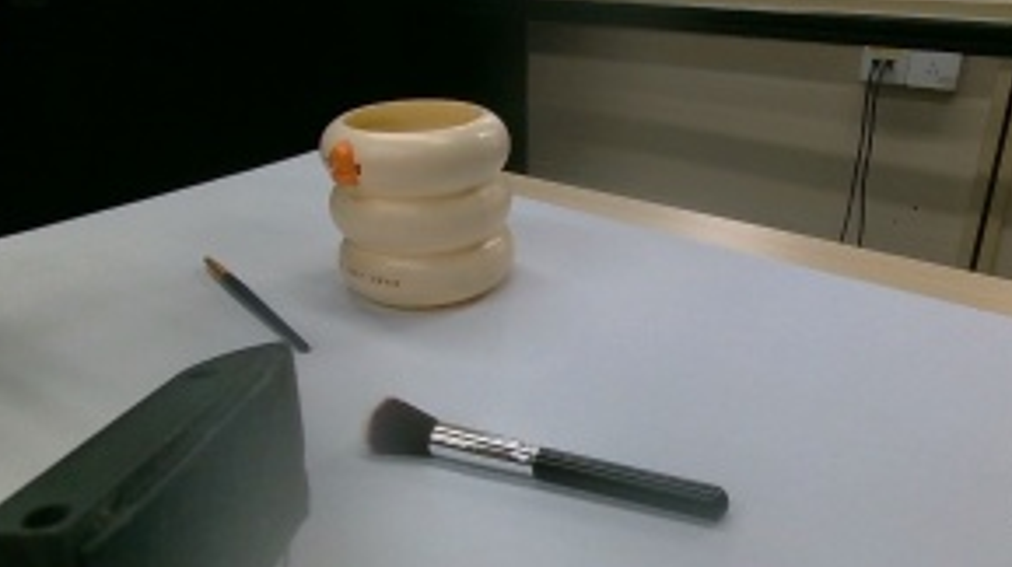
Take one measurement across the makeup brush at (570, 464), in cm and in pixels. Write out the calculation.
Real size ≈ 14.4 cm
Endpoints: (369, 423), (725, 497)
Apparent size = √((725 − 369)² + (497 − 423)²) = 364 px
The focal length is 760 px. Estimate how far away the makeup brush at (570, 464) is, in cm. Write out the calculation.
Distance = focal length × real size ÷ apparent size = 760 × 14.4 ÷ 364 = 30.1 cm
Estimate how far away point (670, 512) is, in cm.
27.9
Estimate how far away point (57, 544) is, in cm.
5.2
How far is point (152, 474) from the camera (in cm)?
6.1
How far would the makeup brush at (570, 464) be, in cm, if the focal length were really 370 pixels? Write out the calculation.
Distance = focal length × real size ÷ apparent size = 370 × 14.4 ÷ 364 = 14.6 cm
